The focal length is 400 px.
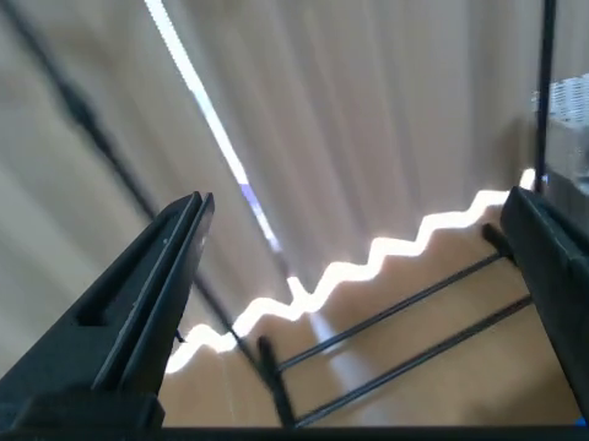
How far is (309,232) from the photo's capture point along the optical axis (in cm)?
109.3

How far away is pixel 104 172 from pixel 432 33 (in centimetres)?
76.7

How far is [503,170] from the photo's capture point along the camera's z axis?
1170 mm

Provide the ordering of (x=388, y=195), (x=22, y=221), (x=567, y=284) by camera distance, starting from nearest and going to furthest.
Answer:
(x=567, y=284) < (x=22, y=221) < (x=388, y=195)

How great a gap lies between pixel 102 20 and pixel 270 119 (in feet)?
1.16

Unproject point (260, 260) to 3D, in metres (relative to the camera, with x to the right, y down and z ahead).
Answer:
(-0.090, 0.107, 1.084)

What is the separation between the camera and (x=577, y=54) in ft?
3.35

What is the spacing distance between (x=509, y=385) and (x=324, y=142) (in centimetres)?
69.0

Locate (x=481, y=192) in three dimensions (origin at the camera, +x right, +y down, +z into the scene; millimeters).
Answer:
(580, -86, 1196)

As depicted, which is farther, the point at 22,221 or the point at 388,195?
the point at 388,195

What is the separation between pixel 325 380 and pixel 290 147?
58.1cm

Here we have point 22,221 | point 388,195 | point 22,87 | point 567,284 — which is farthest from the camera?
point 388,195

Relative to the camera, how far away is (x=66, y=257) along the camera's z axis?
95.1 cm

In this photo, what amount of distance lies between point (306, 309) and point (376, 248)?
27.9cm

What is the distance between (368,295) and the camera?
3.726 feet

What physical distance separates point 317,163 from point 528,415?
28.36 inches

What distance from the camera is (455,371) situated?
35.62 inches

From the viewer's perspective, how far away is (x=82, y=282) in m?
1.00

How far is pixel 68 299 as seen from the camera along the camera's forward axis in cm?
101.7

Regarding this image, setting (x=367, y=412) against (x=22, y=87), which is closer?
(x=22, y=87)

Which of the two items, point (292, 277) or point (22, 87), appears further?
point (292, 277)

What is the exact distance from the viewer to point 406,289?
43.63 inches

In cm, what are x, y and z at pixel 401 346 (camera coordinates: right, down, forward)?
(27.2, 31.9, 99.3)
